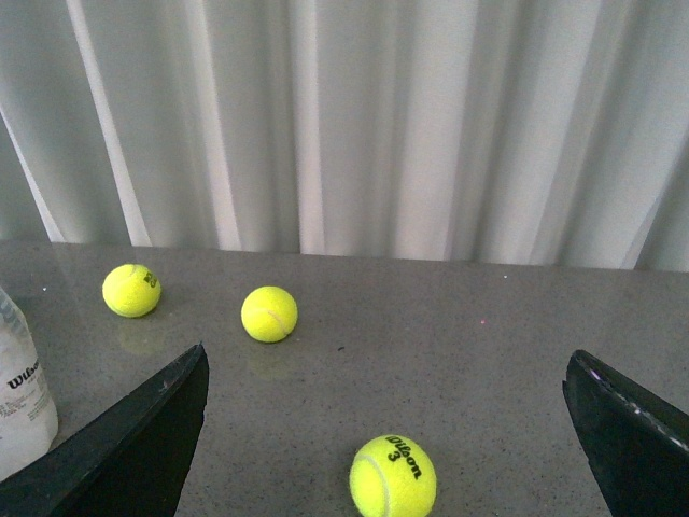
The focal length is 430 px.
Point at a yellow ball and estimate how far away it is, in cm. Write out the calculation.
Location: (393, 473)
Opposite edges: (350, 476), (435, 476)
Apparent size = 435 − 350 = 85 px
Actual size ≈ 6.7 cm
Distance from the camera = focal length × actual size ÷ apparent size = 430 × 6.7 ÷ 85 = 33.9 cm
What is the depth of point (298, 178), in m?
0.67
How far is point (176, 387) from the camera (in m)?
0.08
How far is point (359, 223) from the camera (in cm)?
71.1
